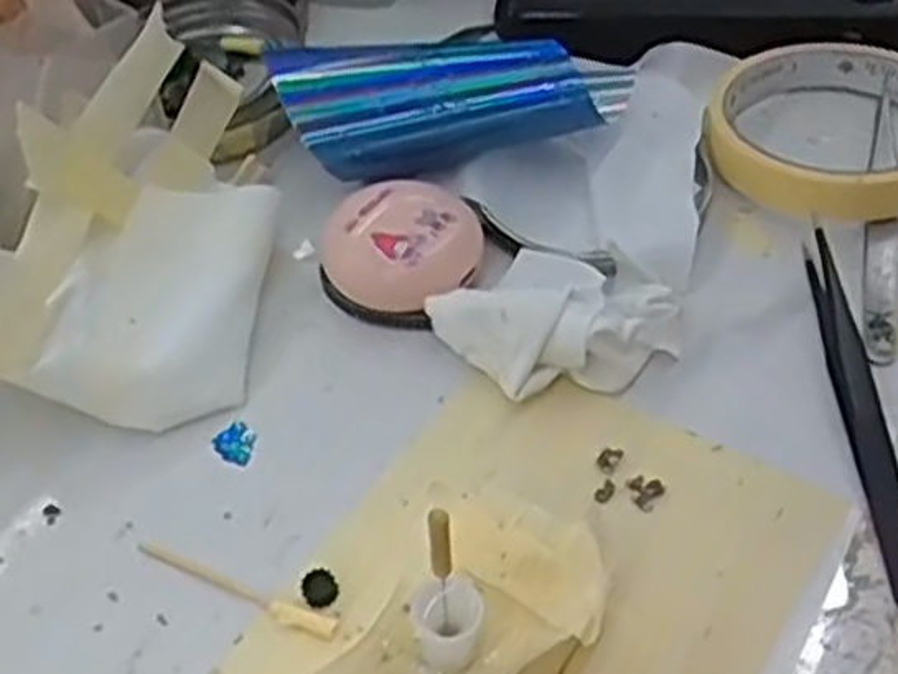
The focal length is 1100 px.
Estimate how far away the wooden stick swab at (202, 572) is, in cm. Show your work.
Edge pixels: (140, 550), (336, 628)
True size ≈ 5.3 cm
Size in the image = √((336 - 140)² + (628 - 550)²) = 211 px
Depth = focal length × true size / size in the image = 1100 × 5.3 / 211 = 27.6 cm
